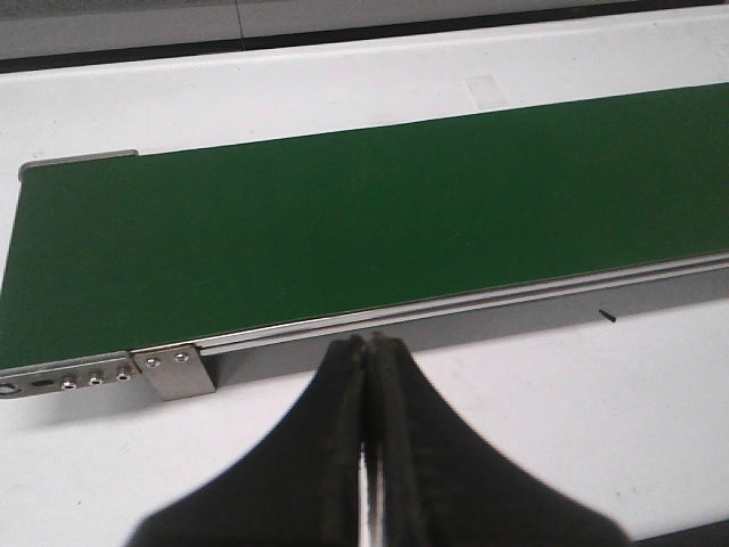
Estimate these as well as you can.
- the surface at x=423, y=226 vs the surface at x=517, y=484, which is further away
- The surface at x=423, y=226.
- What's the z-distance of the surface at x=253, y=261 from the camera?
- 345 millimeters.
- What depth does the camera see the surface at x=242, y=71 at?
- 550 millimeters.
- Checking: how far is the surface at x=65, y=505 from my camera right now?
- 329 millimeters.
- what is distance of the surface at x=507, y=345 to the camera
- 393 millimeters.
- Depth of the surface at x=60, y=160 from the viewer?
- 387 millimeters.
